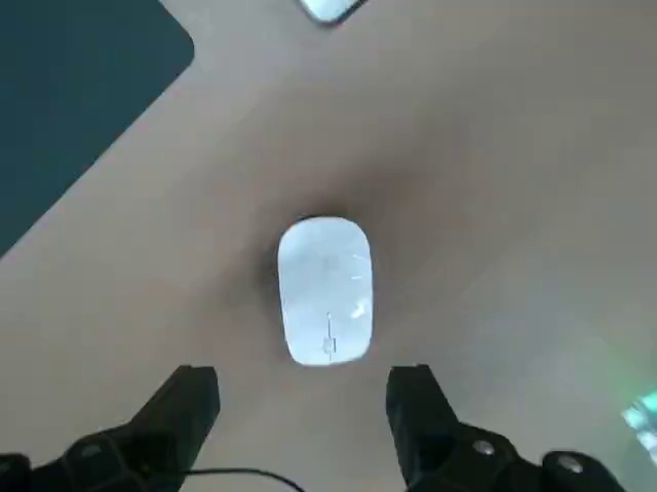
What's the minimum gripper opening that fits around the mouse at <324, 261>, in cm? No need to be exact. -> 6cm
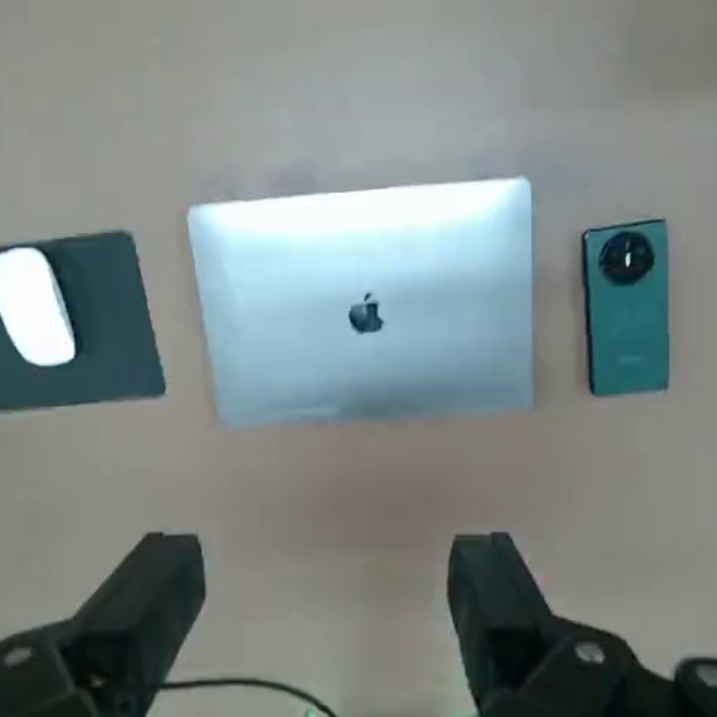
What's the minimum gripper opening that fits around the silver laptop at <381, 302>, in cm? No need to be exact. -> 21cm
